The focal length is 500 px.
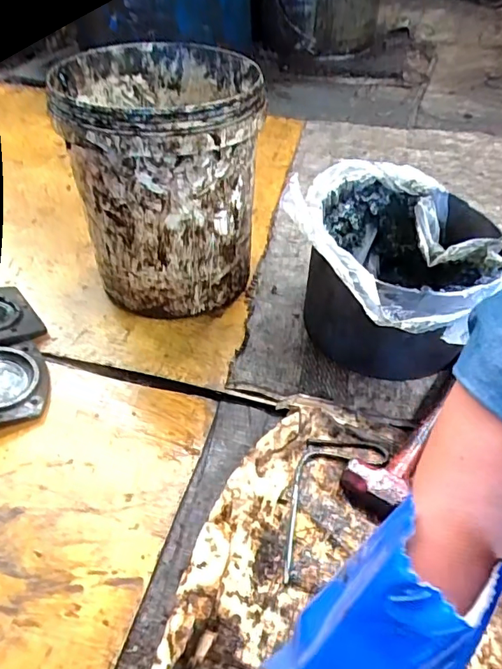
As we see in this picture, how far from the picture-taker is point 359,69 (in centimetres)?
130.5

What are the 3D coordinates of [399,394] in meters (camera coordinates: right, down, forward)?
(0.210, 0.085, 0.714)

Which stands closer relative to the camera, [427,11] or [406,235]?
[406,235]

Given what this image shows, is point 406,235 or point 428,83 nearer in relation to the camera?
point 406,235

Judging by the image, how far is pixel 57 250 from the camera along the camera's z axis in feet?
3.281

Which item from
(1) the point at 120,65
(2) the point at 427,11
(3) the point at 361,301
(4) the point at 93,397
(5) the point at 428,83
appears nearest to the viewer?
(3) the point at 361,301

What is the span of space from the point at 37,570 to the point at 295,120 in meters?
1.083

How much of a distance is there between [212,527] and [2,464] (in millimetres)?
309

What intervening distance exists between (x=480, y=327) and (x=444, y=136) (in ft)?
3.182

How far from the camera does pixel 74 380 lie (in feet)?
2.508

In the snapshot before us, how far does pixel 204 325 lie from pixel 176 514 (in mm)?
315

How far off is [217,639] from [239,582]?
59 mm

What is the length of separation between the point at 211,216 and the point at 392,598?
1.941 feet

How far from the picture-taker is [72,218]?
108.3 cm

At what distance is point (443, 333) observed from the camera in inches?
25.14

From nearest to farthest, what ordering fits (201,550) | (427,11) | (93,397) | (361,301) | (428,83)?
(201,550), (361,301), (93,397), (428,83), (427,11)

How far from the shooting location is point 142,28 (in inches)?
54.99

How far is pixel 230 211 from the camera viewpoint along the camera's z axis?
742 millimetres

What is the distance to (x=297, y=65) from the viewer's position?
1391 millimetres

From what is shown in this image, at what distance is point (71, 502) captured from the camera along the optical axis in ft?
2.070

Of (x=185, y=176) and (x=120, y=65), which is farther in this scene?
(x=120, y=65)

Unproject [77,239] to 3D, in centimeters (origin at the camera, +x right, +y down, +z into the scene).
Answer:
(-34.9, -19.1, 101.4)

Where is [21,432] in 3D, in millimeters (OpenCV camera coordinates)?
(-321, 137, 706)
